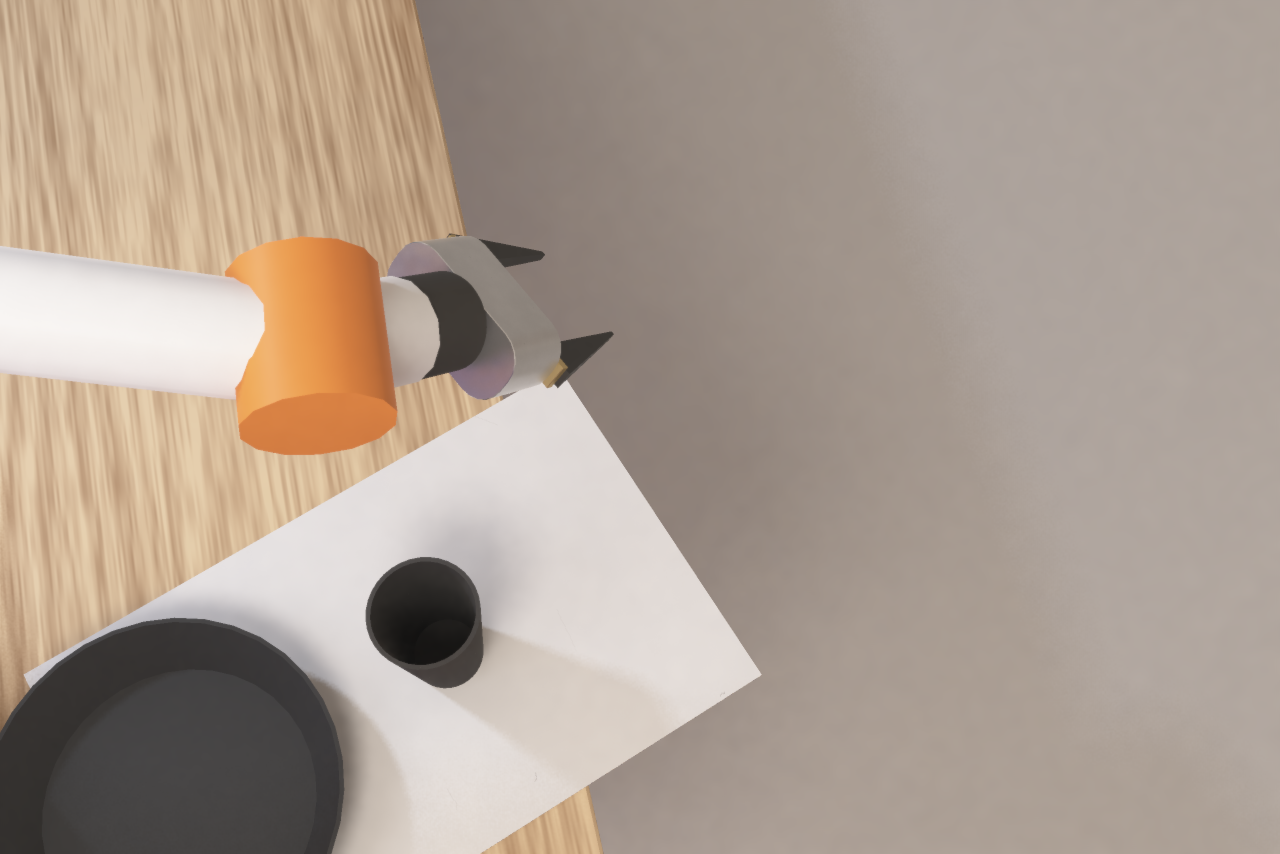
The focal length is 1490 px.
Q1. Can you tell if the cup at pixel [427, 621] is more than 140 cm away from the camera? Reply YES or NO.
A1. NO.

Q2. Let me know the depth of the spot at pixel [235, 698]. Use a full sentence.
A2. The range from the camera to the spot at pixel [235, 698] is 103.4 cm.

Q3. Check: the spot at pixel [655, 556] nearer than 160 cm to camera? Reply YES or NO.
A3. YES.

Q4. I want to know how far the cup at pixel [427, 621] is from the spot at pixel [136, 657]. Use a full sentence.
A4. The 3D distance between the cup at pixel [427, 621] and the spot at pixel [136, 657] comes to 20.1 cm.

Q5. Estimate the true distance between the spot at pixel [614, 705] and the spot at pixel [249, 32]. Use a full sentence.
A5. The real-world distance between the spot at pixel [614, 705] and the spot at pixel [249, 32] is approximately 64.2 cm.

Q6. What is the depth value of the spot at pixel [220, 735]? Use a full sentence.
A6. The spot at pixel [220, 735] has a depth from the camera of 102.5 cm.

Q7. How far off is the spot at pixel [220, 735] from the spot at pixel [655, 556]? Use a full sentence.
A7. The spot at pixel [220, 735] lies at a distance from the spot at pixel [655, 556] of about 32.7 cm.

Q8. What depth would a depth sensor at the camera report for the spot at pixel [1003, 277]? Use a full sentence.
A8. The estimated depth of the spot at pixel [1003, 277] from the camera is 190.6 cm.

